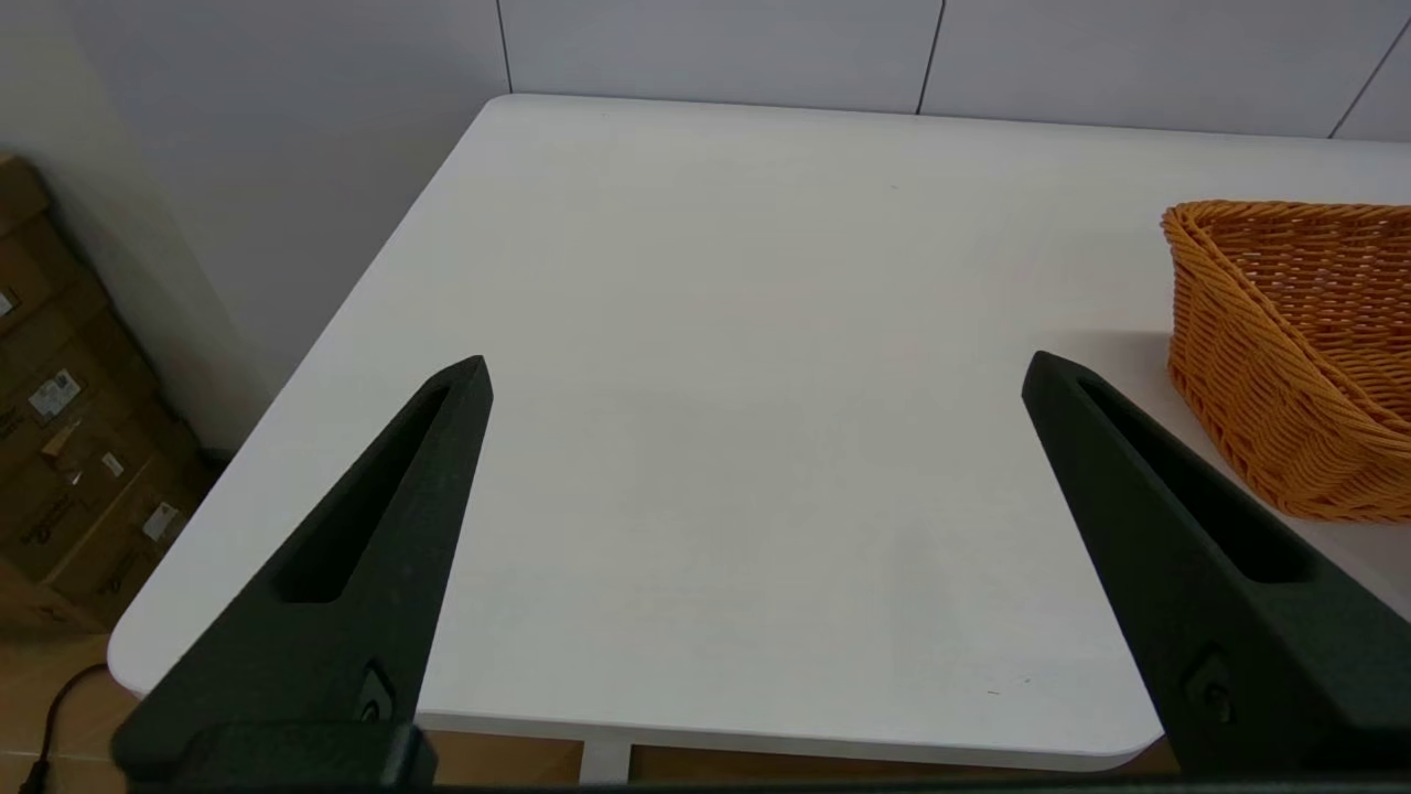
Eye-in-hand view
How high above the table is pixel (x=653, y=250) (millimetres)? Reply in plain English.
It's 0 mm up.

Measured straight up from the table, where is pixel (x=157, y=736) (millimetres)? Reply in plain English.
Its height is 209 mm.

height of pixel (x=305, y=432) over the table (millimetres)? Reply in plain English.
It's 0 mm up.

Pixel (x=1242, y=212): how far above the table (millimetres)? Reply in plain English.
Its height is 90 mm.

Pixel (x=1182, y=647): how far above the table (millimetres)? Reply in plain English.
Its height is 197 mm.

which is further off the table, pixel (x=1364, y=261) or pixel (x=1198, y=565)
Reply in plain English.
Pixel (x=1198, y=565) is higher.

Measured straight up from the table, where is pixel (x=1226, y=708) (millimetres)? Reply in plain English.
It's 199 mm up.

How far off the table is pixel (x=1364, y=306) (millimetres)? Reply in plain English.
It's 36 mm up.

